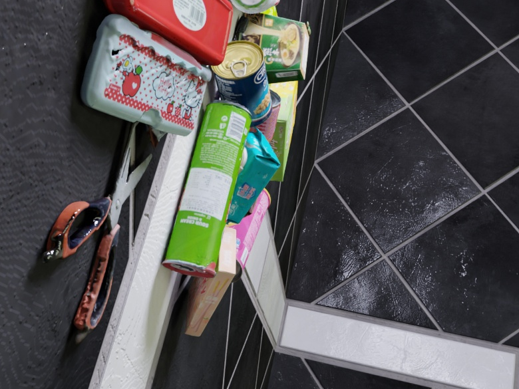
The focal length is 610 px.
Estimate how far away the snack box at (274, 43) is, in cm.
102.2
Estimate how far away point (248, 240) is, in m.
1.062
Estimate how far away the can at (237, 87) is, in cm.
88.9
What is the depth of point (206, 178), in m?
0.793
